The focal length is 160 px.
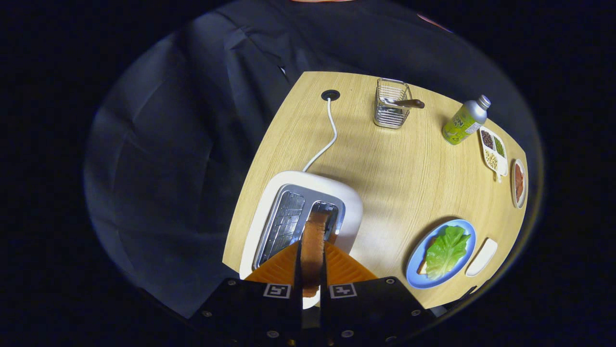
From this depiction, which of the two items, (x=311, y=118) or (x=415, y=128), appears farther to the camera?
(x=311, y=118)

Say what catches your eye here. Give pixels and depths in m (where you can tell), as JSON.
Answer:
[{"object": "bread slice", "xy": [313, 248], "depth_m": 0.108}, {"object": "lettuce leaf", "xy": [447, 251]}, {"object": "toaster", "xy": [308, 186], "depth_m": 0.194}, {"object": "blue plate", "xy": [417, 255], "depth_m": 0.249}, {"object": "divided dish", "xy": [494, 150]}]

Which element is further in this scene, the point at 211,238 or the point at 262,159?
the point at 211,238

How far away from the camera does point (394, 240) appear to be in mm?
286

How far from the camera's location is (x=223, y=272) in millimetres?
626

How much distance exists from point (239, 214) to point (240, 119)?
0.557m

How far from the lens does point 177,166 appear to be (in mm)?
437

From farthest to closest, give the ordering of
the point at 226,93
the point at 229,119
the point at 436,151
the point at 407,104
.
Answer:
the point at 229,119
the point at 226,93
the point at 436,151
the point at 407,104

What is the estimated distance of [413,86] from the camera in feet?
1.161

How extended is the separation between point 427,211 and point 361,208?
9.06 inches

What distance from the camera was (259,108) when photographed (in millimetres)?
717

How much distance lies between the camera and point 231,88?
0.539 m

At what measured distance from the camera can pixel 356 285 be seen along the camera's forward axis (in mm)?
65

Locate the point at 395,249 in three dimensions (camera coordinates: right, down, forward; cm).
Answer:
(18.1, 17.6, 27.9)

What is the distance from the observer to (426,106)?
0.329 meters

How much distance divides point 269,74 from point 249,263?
0.860 meters

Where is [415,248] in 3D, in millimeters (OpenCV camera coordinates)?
(224, 171, 258)

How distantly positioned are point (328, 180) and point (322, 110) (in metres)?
0.320
